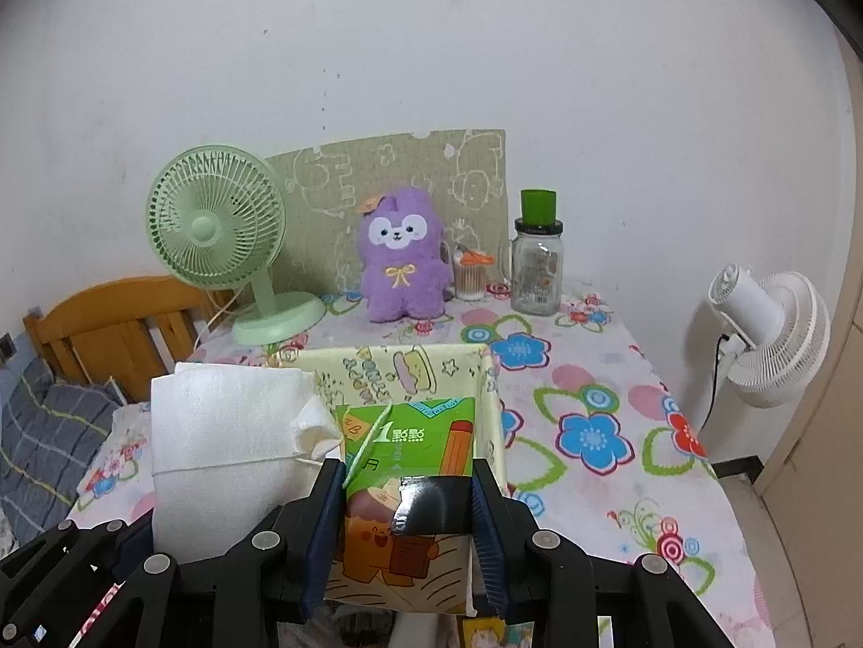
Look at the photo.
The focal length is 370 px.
(1) Would the left-right distance between the green fan and the purple plush start shrinking if the green fan rolled toward the right of the picture?
Solution: Yes
(2) Coming at the green tissue pack from the same side as the green fan: is that the left or right in the camera image?
Solution: Left
(3) If the purple plush were perfectly sharp in this shot, would any blur on the green tissue pack come from it being in front of the focus or behind the focus?
Solution: In front of the focus
(4) If a flash went off at the camera, which object would its light reach first, the green fan or the green tissue pack?
Solution: The green tissue pack
